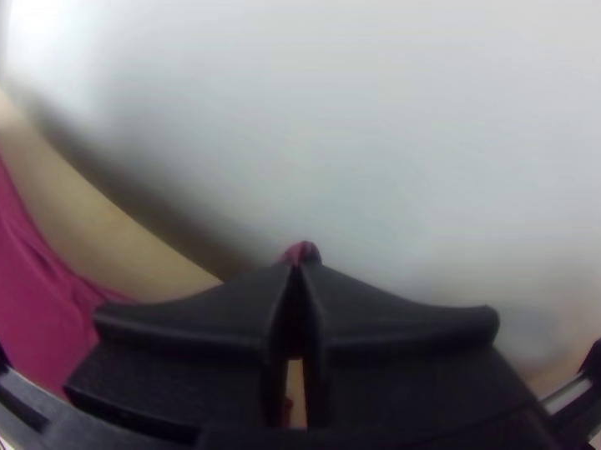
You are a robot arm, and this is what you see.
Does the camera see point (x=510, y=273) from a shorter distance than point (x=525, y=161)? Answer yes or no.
No.
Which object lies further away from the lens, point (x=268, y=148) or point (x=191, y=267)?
Point (x=268, y=148).
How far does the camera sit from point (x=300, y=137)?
10 inches.
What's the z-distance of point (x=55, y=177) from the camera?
9 inches.
